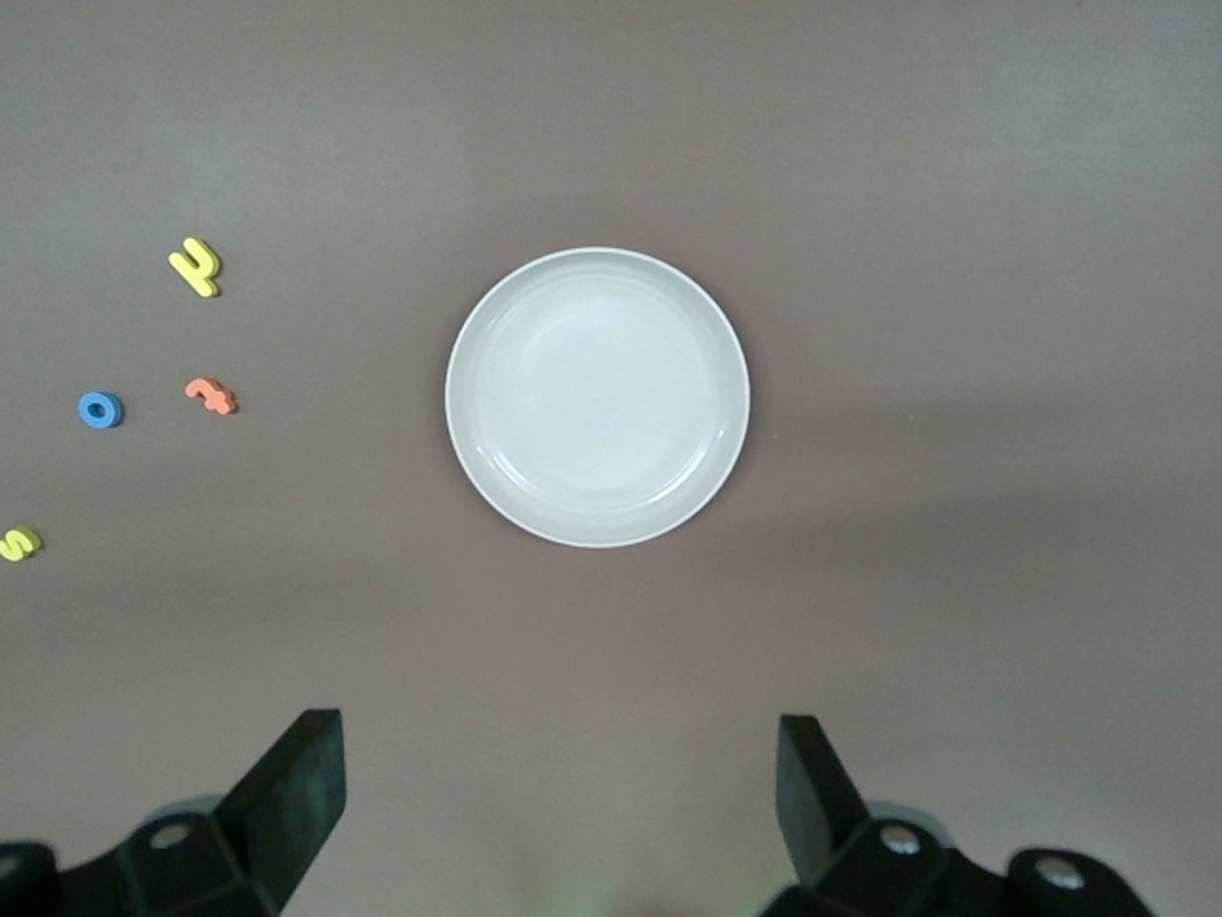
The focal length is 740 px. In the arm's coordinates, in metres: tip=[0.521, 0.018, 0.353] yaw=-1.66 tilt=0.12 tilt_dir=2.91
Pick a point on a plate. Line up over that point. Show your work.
Plate: at (600, 390)
Spot straight below the gripper: (603, 429)
Offset right in the image ≈ -0.001 m
Offset up in the image ≈ 0.027 m
Image right, in the arm's axes = (cos(yaw), sin(yaw)) = (cos(-1.66), sin(-1.66)) = (-0.089, -0.996)
Image up, in the arm's axes = (-sin(yaw), cos(yaw)) = (0.996, -0.089)
Move = offset right × image right + offset up × image up = -0.001 × (-0.089, -0.996) + 0.027 × (0.996, -0.089) = (0.027, -0.001) m
New position = tip + move = (0.521, 0.018) + (0.027, -0.001) = (0.548, 0.017) m
Length of the move = √(0.027² + (-0.001)²) = 0.027 m
Lined up to begin with (within 0.02 m)? 0.027 ≥ 0.02, so no
